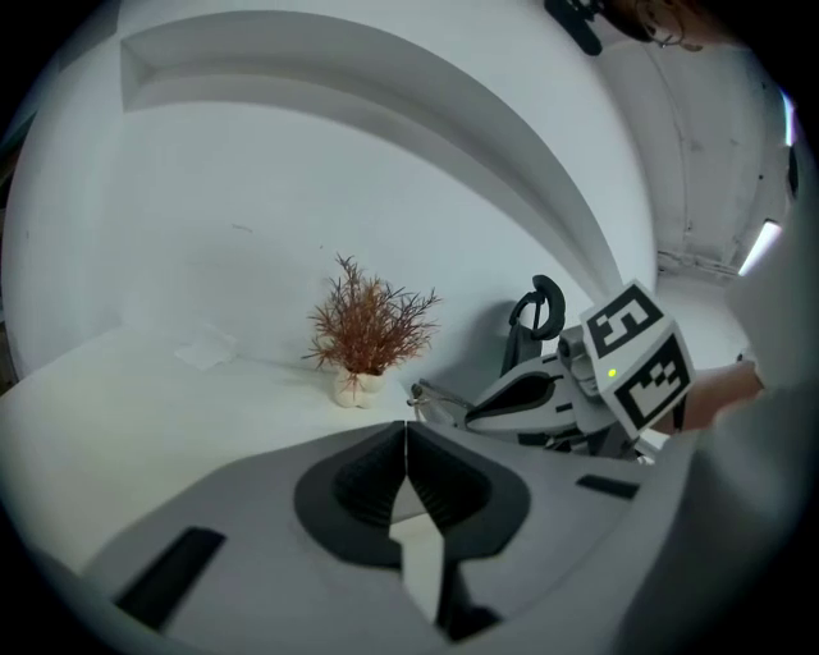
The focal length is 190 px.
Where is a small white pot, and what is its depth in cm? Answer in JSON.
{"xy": [360, 389], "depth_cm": 34.6}
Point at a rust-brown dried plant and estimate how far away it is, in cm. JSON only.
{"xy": [374, 326], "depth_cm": 33.2}
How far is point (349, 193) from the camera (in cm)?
34.9
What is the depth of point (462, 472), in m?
0.064
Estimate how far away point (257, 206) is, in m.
0.288
